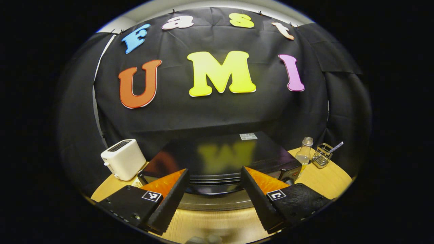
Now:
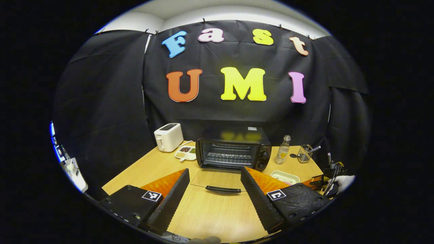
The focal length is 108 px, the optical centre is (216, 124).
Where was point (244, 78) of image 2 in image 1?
[221, 63]
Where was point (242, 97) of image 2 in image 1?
[221, 90]
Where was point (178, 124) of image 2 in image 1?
[133, 141]
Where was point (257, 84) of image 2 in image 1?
[241, 70]
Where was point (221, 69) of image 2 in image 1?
[188, 56]
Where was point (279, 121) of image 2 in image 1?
[278, 118]
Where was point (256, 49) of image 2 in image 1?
[234, 32]
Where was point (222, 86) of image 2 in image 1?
[190, 78]
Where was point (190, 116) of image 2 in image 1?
[150, 127]
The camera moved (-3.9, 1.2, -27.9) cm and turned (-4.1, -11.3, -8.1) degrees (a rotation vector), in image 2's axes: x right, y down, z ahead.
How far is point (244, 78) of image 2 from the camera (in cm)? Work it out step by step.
In image 1: (221, 63)
Lens distortion: too large to triangulate
Depth by eye: about 70.9 cm
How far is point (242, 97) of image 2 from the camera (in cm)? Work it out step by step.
In image 1: (221, 90)
Lens distortion: too large to triangulate
Depth by eye: about 74.7 cm
